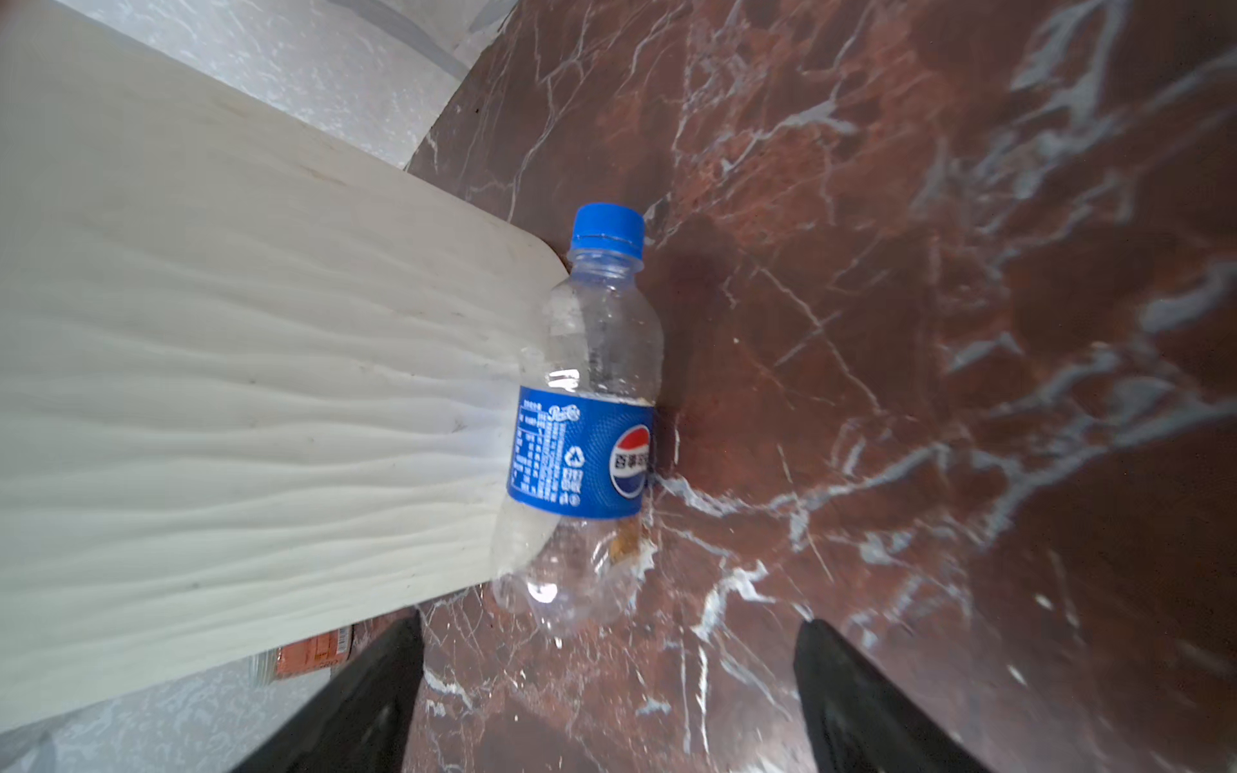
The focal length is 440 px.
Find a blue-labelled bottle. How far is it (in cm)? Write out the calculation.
Pixel: (564, 551)
Edge pixels: (517, 413), (652, 426)
Apparent size = sqrt((652 - 517)^2 + (426 - 413)^2) = 136 px
True size ≈ 5.2 cm
Distance = focal length * true size / apparent size = 440 * 5.2 / 136 = 16.8 cm
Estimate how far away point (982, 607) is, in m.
0.113
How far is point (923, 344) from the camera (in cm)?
12.7
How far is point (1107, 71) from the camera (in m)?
0.104
